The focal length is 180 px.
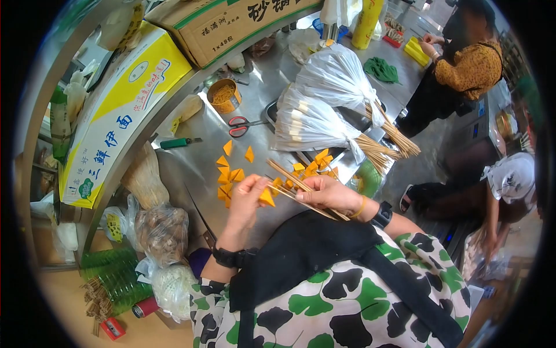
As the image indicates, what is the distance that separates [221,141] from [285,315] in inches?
22.66

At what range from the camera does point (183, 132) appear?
662 mm

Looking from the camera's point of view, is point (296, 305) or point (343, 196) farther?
point (343, 196)

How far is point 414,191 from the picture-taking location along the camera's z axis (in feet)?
3.988

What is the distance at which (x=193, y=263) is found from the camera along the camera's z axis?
1.655 ft

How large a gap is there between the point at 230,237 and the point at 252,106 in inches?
19.14

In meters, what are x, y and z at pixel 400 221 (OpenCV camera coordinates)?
(0.246, 0.102, 0.281)

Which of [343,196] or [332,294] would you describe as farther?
[343,196]

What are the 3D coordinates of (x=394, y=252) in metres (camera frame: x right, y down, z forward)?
(0.158, 0.112, 0.182)

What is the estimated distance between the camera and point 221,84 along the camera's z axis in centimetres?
61.5

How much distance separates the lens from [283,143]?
0.501 meters

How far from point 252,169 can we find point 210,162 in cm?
15.9

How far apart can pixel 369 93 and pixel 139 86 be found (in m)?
0.566

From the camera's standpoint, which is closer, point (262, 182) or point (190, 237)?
point (262, 182)

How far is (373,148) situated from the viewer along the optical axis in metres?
0.477

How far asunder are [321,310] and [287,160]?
485 mm

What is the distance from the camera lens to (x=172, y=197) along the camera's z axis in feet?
1.987

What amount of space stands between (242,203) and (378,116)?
1.359ft

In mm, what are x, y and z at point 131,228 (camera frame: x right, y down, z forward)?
(-559, 225, 481)

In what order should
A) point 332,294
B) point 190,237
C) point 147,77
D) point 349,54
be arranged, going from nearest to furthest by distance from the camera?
point 332,294
point 147,77
point 349,54
point 190,237

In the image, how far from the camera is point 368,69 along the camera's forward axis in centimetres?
63.2

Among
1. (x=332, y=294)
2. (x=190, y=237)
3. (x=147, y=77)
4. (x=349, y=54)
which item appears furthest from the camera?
(x=190, y=237)

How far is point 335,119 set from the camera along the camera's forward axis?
0.446 m
